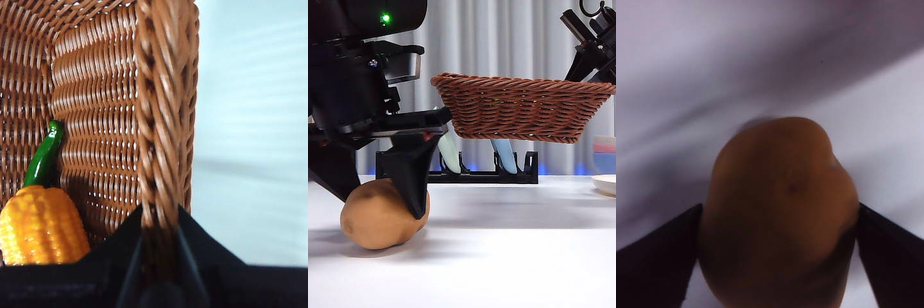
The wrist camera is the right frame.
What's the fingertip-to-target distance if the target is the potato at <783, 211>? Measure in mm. roughly 41mm
